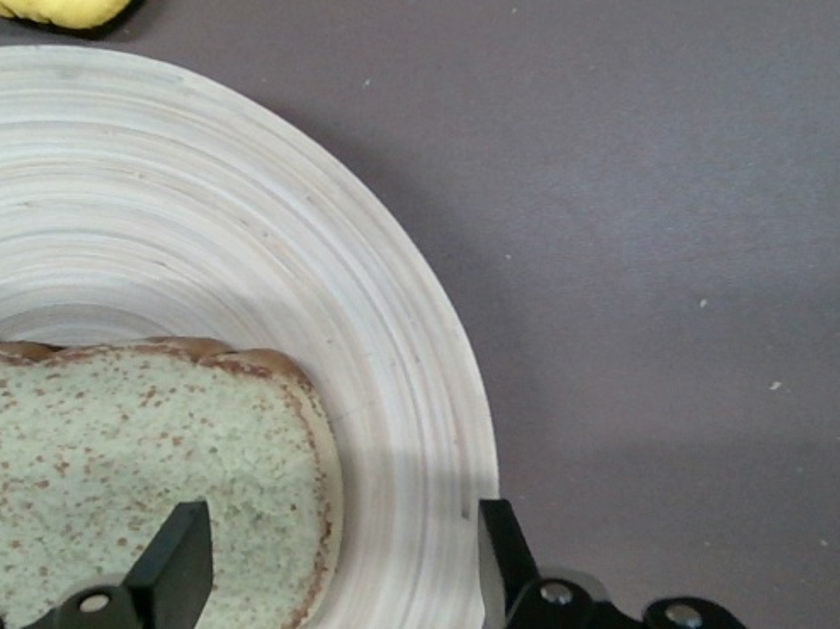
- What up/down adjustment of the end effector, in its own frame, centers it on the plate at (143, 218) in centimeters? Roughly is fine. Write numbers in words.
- up: eight centimetres
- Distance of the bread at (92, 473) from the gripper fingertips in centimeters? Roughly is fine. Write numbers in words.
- eleven centimetres
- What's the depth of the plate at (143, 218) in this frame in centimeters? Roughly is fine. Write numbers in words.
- twenty-three centimetres
